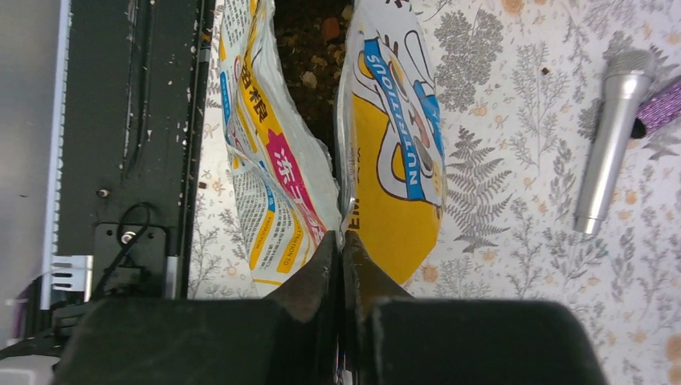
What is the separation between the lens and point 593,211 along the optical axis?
433 millimetres

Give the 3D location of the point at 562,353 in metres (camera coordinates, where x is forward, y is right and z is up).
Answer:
(0.031, 0.020, -0.014)

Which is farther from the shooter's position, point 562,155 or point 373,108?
point 562,155

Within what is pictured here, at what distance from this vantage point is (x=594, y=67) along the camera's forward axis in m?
0.45

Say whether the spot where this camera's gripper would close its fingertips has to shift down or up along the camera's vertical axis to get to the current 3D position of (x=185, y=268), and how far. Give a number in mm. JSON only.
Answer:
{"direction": "down", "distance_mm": 61}

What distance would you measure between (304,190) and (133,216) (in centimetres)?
28.9

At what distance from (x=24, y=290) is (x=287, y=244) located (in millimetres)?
334

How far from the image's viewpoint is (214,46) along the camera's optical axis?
0.37m

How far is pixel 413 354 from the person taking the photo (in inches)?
1.22

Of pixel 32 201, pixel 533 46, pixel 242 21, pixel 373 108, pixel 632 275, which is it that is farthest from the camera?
pixel 632 275

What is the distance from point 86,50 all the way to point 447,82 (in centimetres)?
39.5

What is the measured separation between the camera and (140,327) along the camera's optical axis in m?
0.03

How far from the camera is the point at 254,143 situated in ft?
0.65

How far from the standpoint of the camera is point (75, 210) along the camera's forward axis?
0.35 m

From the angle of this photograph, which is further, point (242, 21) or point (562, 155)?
point (562, 155)

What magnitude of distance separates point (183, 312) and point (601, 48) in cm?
58.6

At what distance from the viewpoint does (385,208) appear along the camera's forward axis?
0.18m

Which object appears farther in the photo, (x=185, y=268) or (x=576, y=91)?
(x=576, y=91)

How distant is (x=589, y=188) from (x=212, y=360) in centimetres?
52.5

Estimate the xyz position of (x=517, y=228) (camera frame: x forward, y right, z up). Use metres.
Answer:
(0.445, 0.223, -0.041)

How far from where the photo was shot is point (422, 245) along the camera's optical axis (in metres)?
0.20

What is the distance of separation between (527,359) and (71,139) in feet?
1.45

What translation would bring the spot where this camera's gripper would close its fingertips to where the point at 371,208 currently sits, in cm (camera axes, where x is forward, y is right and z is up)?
(2.0, 1.4, 1.2)

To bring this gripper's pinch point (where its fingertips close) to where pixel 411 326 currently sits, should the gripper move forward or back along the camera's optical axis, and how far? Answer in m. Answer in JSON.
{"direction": "back", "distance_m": 0.117}

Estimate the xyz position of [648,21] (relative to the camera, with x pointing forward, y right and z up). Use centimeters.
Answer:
(46.2, 40.8, 23.5)

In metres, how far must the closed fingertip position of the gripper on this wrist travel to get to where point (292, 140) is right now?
0.05

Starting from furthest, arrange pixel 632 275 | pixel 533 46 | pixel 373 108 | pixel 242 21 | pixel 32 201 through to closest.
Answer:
pixel 632 275, pixel 533 46, pixel 32 201, pixel 242 21, pixel 373 108
